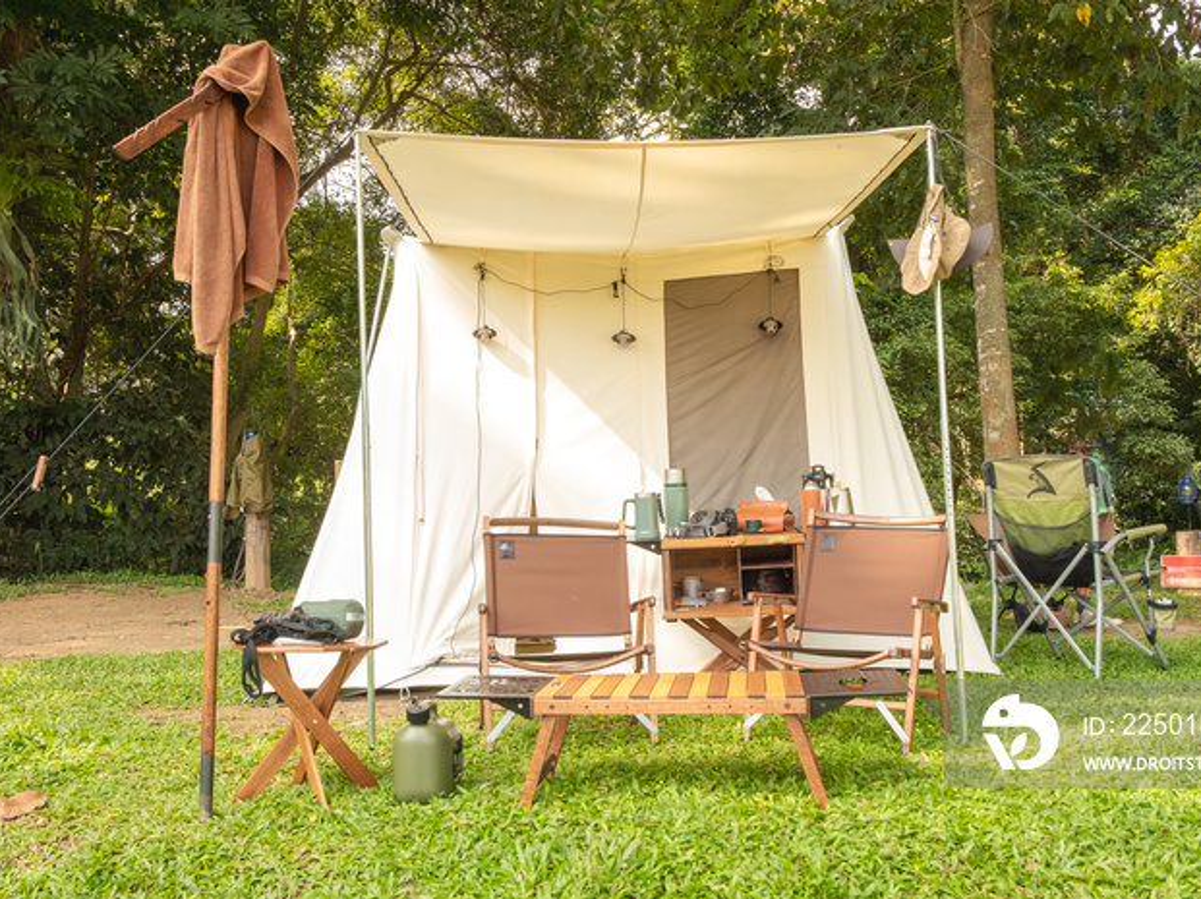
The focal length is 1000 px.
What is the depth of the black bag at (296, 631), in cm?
265.4
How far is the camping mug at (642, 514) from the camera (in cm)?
409.8
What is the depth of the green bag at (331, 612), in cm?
272.1
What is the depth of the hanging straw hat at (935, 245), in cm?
332.2
